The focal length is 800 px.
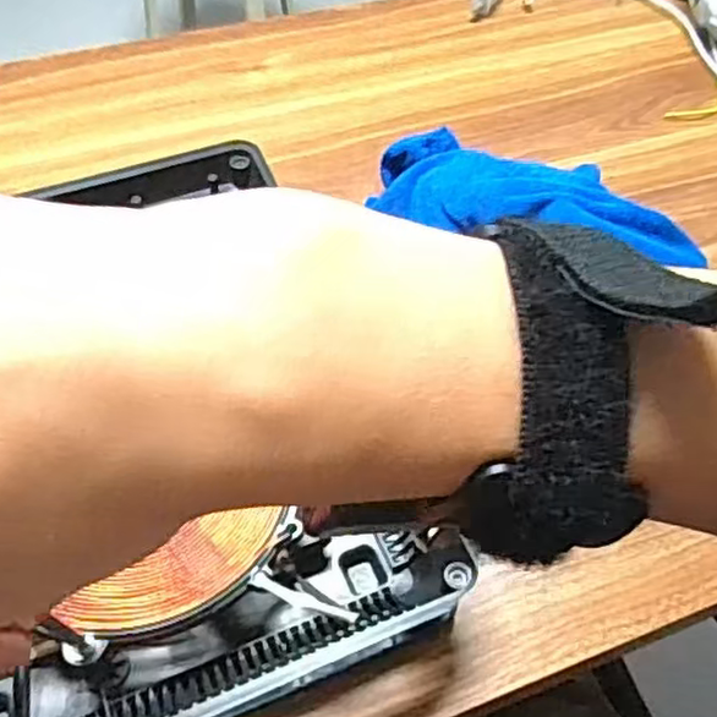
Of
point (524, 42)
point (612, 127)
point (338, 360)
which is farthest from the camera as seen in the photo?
point (524, 42)

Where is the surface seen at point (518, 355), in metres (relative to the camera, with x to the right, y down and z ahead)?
(0.028, 0.000, 0.138)

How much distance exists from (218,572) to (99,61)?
49.8cm

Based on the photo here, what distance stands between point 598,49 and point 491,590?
0.533 metres

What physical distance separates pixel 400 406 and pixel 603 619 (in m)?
0.326

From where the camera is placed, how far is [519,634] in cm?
40.5

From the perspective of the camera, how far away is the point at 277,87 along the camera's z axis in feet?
2.249

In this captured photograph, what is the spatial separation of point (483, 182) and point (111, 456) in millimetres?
425

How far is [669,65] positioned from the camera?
2.362 ft

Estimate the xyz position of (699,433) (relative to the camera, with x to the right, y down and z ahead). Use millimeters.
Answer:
(61, 14, 142)

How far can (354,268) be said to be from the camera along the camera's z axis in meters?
0.136

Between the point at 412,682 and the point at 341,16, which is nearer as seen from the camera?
the point at 412,682

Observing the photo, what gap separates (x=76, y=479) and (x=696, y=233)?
551 mm

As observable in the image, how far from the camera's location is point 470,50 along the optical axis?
0.720 m

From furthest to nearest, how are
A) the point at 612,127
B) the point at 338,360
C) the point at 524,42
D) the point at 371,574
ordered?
the point at 524,42, the point at 612,127, the point at 371,574, the point at 338,360

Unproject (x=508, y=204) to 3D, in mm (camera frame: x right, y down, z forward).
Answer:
(94, -96, 501)

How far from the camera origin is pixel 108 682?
1.218 feet

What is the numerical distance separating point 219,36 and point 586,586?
0.558 metres

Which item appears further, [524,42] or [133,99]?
[524,42]

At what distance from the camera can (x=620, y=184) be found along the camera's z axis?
24.50 inches

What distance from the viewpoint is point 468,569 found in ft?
1.211

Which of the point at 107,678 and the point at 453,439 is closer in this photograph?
the point at 453,439

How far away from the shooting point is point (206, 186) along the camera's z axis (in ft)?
1.751
